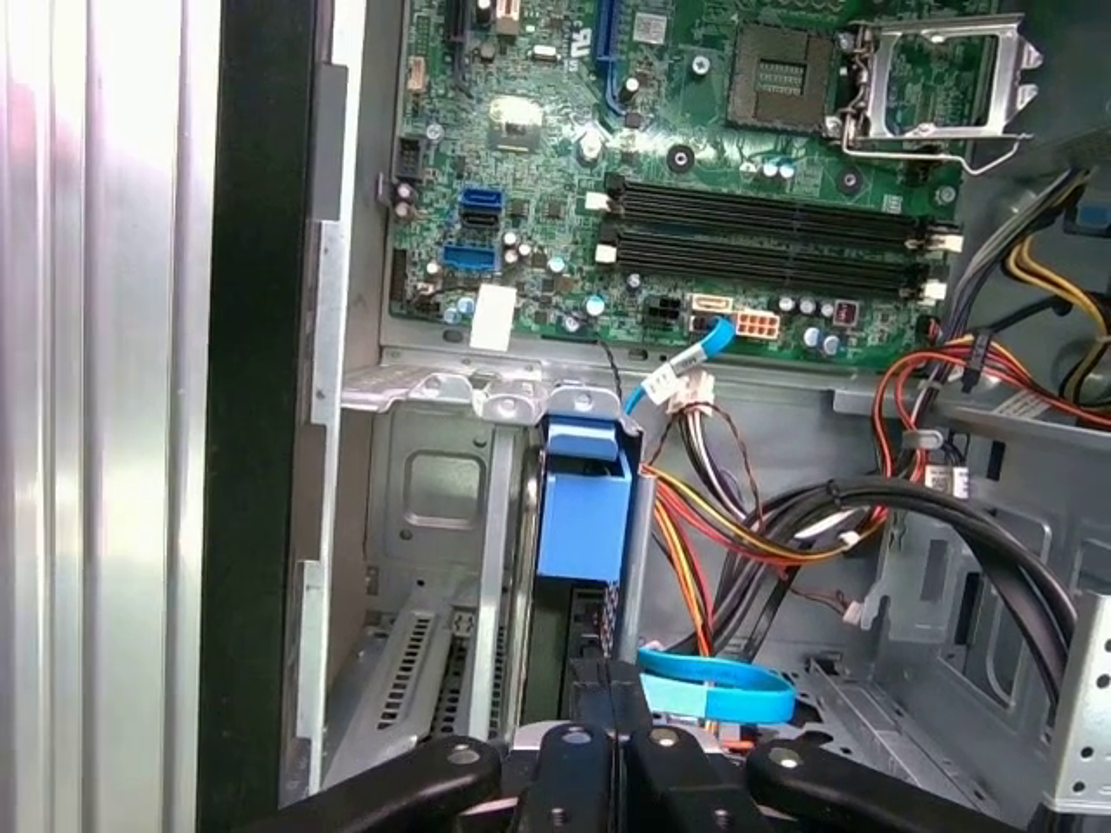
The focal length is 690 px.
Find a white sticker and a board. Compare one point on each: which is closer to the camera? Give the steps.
White sticker: at (495, 304), depth ~ 24.2 cm
Board: at (565, 139), depth ~ 29.0 cm
Compare the depths: 24.2 < 29.0
Answer: white sticker
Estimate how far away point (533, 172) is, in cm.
29.1
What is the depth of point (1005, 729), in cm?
24.4
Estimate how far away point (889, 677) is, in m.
0.32
